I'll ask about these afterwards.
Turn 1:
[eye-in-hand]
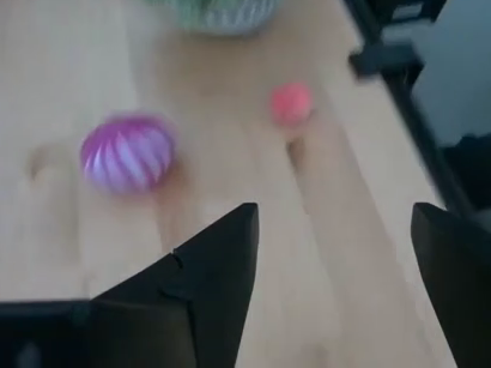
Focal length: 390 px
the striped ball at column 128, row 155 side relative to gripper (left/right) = left
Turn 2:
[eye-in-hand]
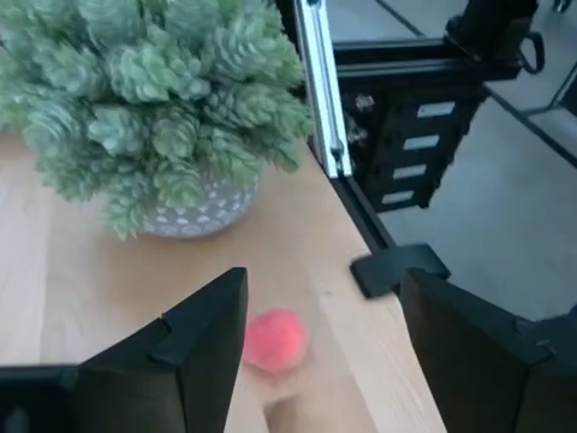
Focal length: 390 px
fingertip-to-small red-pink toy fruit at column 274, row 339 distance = 7.9 cm
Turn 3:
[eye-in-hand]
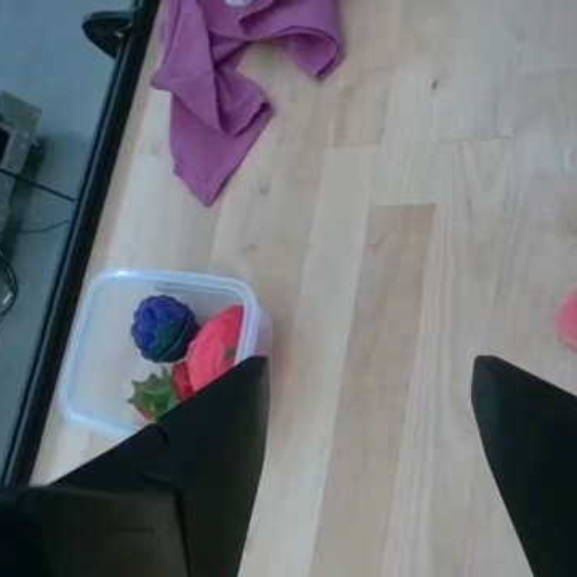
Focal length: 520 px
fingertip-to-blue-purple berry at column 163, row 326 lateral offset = left by 13.2 cm
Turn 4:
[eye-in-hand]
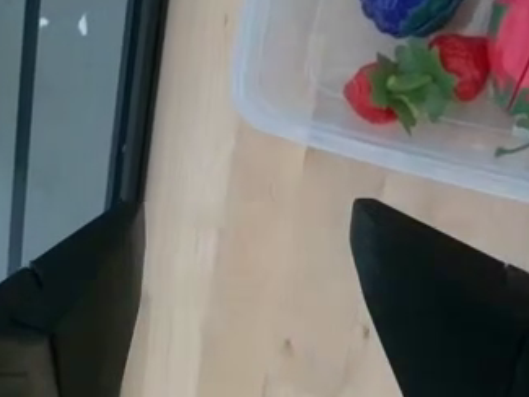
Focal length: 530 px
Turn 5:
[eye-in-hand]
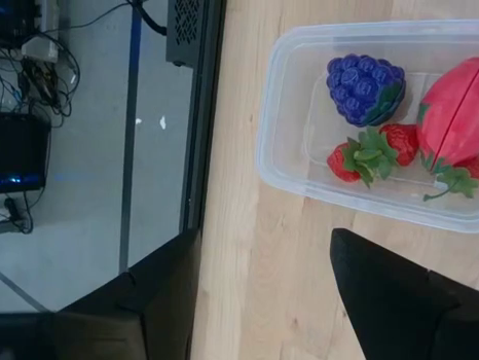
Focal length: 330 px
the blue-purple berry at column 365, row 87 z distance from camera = 22.3 cm
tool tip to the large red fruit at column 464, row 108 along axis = 10.4 cm
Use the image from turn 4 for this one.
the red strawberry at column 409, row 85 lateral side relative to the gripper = right
